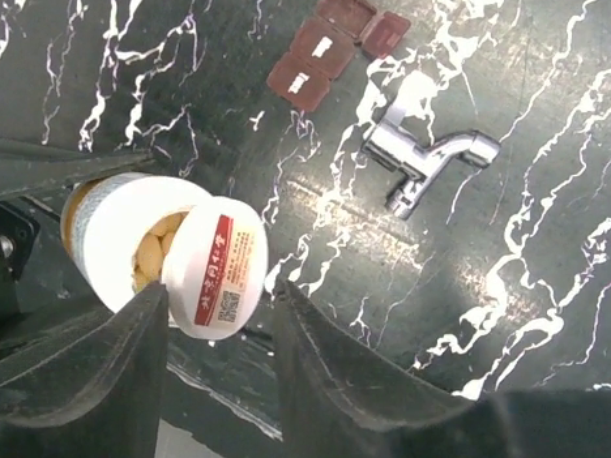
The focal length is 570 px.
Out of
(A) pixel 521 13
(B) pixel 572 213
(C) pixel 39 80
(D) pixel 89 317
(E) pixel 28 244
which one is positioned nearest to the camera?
(D) pixel 89 317

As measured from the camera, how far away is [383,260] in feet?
1.472

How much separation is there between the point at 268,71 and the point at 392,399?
37.8 centimetres

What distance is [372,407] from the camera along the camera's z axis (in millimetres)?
71

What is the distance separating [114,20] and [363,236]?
0.260m

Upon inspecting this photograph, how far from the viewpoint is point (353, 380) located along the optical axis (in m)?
0.084

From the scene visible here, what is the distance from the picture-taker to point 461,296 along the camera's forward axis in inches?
17.62

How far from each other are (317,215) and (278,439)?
20.6 cm

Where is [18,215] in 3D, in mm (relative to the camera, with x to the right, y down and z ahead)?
(-261, -12, 485)

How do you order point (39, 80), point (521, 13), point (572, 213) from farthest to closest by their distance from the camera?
point (39, 80), point (572, 213), point (521, 13)

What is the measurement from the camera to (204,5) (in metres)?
0.418

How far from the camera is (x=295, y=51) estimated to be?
0.396 metres

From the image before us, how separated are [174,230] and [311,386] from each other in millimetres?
83

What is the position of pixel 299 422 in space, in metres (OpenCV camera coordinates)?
(-0.001, 0.034, 0.101)

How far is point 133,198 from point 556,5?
0.335 meters

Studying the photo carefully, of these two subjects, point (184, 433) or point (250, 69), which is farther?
point (184, 433)

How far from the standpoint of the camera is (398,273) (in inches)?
17.71

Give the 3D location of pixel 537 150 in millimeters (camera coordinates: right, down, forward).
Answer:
(157, -54, 413)

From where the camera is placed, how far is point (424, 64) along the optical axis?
1.340ft

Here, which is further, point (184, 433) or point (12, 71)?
point (184, 433)

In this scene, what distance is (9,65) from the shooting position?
452 mm

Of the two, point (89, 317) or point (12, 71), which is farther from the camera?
point (12, 71)

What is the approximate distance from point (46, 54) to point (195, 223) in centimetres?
37.8
